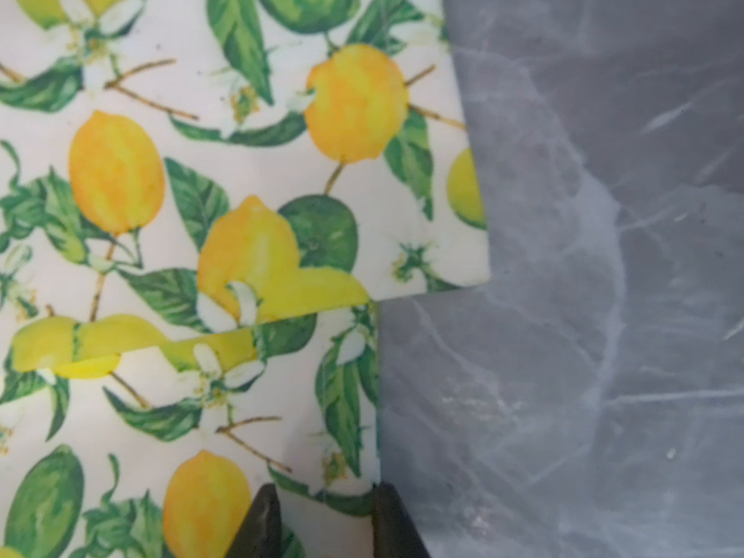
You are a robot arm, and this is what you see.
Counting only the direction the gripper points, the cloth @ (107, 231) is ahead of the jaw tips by 2.7cm.
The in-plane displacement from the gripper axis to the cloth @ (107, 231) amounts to 5.2cm left and 5.3cm up.
